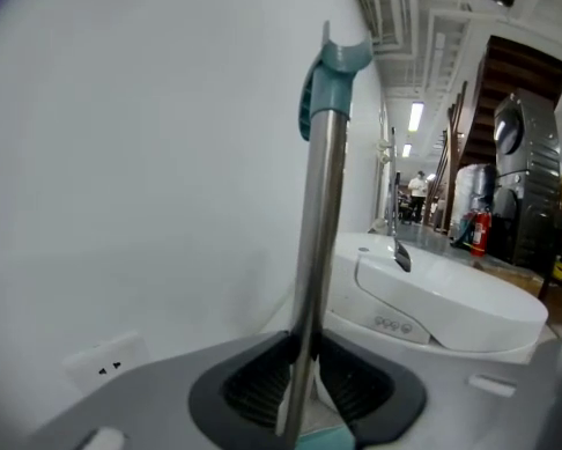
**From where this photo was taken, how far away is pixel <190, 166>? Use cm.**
15.8 cm, roughly.

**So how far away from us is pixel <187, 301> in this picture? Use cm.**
Somewhere near 16.5 cm.

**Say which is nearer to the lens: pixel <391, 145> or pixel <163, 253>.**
Closer: pixel <163, 253>

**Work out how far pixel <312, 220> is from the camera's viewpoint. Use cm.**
8.3 cm from the camera.

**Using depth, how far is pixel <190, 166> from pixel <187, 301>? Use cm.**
Roughly 13.8 cm in a straight line.

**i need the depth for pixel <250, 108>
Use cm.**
I'd say 20.8 cm.

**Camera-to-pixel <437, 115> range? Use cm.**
Its depth is about 240.1 cm.

